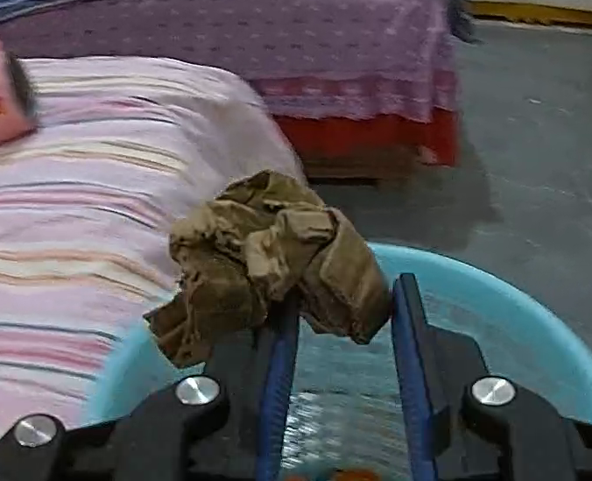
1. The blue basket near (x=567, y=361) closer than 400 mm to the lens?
yes
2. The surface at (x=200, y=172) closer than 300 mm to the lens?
no
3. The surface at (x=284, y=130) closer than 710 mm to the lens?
no
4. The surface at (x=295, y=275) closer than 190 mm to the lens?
yes
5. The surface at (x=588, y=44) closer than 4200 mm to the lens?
yes
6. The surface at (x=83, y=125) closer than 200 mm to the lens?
no
